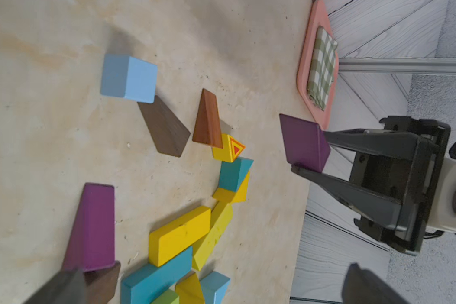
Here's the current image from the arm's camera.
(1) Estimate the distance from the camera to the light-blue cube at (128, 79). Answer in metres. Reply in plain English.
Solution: The camera's distance to the light-blue cube at (128, 79) comes out to 0.216 metres.
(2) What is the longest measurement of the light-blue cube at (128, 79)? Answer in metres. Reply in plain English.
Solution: Measured along its longest side, the light-blue cube at (128, 79) is about 0.042 metres.
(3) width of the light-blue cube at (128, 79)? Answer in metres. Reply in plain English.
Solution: To fit around the light-blue cube at (128, 79), the fingers should spread 0.030 metres.
